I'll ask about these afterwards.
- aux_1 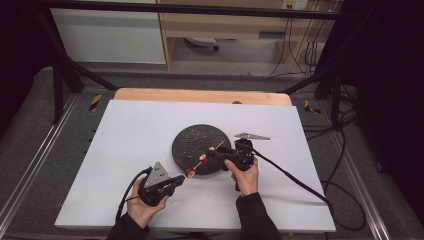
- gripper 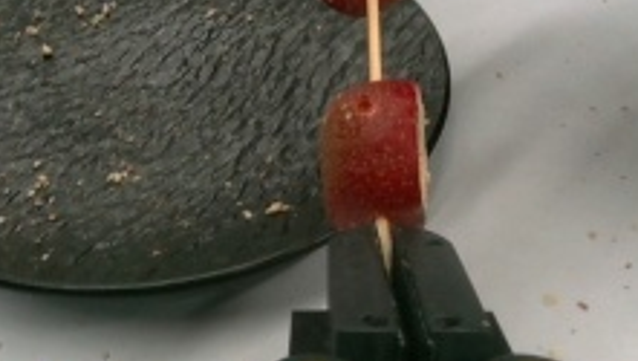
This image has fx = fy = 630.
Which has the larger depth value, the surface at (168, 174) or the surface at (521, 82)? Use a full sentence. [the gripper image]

Comparing the surface at (168, 174) with the surface at (521, 82), the object at greater depth is the surface at (521, 82).

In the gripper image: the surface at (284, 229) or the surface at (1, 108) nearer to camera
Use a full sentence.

The surface at (284, 229) and the surface at (1, 108) differ in depth, and the closer of them is the surface at (284, 229).

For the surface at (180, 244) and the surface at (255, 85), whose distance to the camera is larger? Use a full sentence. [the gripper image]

Of the surface at (180, 244) and the surface at (255, 85), the more remote from the camera is the surface at (255, 85).

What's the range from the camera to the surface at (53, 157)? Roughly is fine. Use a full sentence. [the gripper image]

The surface at (53, 157) has a depth from the camera of 210 mm.

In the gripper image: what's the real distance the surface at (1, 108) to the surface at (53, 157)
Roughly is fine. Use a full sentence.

The distance separating the surface at (1, 108) and the surface at (53, 157) is roughly 33 mm.

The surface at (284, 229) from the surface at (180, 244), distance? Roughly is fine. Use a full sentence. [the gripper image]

The direct distance between the surface at (284, 229) and the surface at (180, 244) works out to 30 mm.

